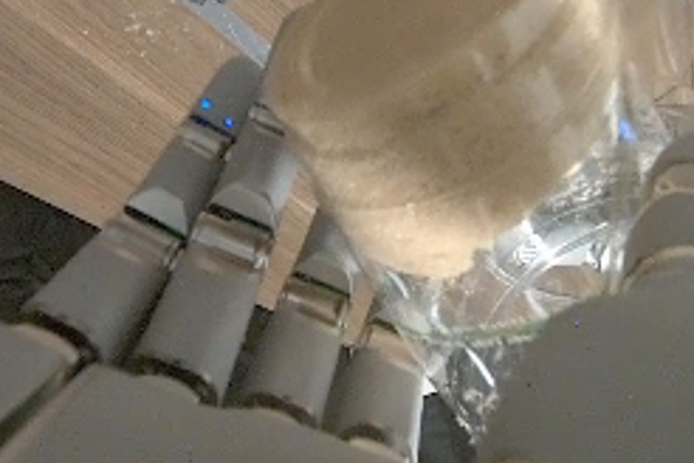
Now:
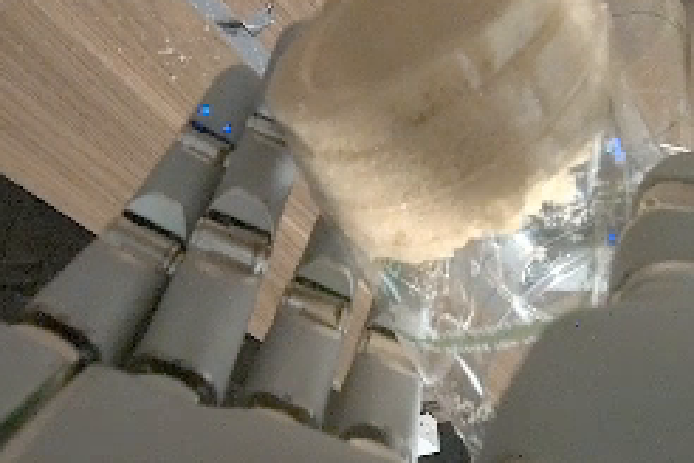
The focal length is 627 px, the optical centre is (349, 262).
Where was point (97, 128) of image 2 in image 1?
[69, 112]
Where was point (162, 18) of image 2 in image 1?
out of view
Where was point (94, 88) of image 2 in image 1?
[62, 72]
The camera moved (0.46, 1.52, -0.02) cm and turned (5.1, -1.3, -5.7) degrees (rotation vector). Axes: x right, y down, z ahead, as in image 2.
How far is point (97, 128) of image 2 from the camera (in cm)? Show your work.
Same point in image 1: (69, 112)
Lens distortion: small, but non-square pixels can throw off triangulation
Depth ≈ 52.2 cm
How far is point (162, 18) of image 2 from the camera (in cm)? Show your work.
Same point in image 1: out of view, so can't triangulate
Depth ≈ 44.4 cm
